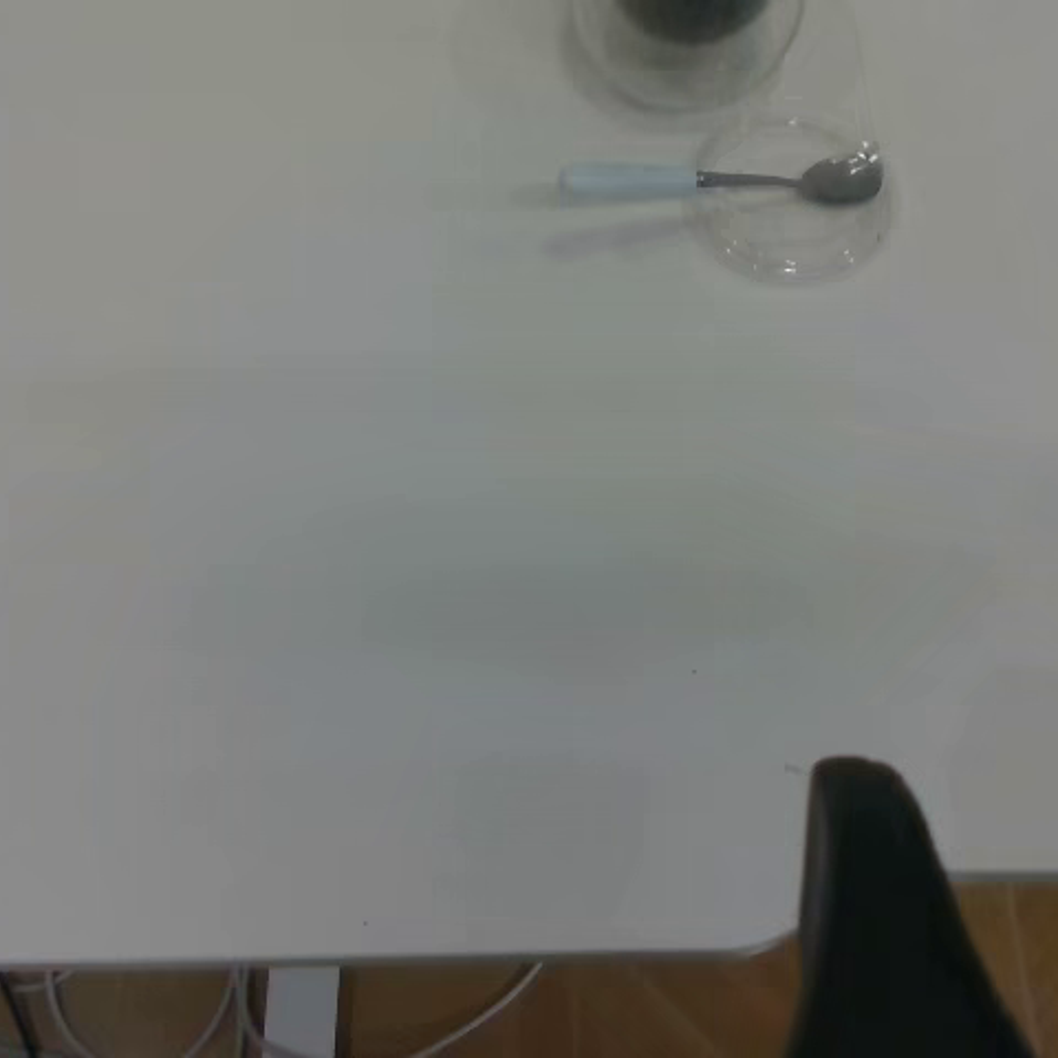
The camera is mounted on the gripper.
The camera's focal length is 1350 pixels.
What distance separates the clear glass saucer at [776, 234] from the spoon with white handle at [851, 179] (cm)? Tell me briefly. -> Looks like 4.3 cm.
